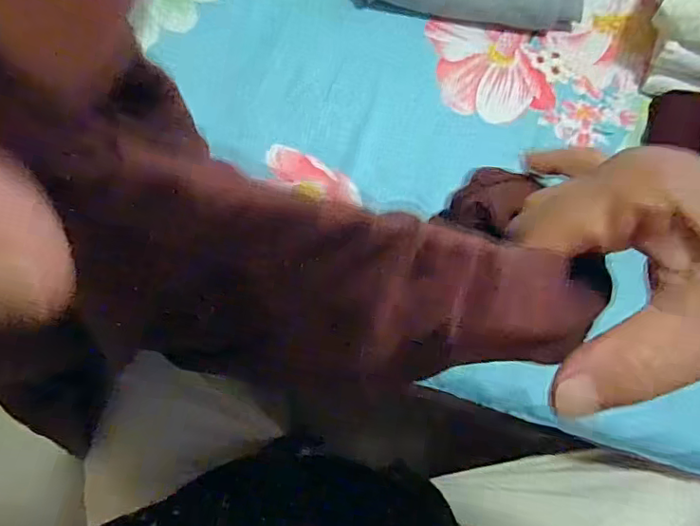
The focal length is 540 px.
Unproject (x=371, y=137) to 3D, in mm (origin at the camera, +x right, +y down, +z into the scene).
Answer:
(21, -131, 558)

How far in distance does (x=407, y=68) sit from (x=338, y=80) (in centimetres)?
7.7

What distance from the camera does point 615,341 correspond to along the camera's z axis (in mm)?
154

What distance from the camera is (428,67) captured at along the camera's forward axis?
59.1cm

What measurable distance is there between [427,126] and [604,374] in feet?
1.467

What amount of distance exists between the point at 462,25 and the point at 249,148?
0.287 meters

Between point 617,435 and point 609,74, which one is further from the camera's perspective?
point 609,74

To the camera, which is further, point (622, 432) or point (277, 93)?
point (277, 93)

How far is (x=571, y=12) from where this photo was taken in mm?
596

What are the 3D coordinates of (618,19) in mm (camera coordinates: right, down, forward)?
(308, -281, 628)

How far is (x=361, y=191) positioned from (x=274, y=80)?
0.161 meters

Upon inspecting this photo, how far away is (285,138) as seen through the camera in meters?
0.552

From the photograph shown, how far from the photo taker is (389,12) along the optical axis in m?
0.616

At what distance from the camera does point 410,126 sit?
565 mm

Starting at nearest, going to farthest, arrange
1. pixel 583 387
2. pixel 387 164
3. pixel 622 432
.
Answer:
pixel 583 387, pixel 622 432, pixel 387 164

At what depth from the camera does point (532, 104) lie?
22.72 inches

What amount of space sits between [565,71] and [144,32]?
1.510 ft

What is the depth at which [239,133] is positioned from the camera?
0.546 metres

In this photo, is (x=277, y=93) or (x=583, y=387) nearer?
(x=583, y=387)

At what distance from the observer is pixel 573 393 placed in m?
0.154

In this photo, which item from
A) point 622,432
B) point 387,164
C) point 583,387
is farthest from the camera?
point 387,164

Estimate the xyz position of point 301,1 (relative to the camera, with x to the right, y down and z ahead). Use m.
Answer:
(-0.057, -0.304, 0.620)

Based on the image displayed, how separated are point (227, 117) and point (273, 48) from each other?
10.8cm
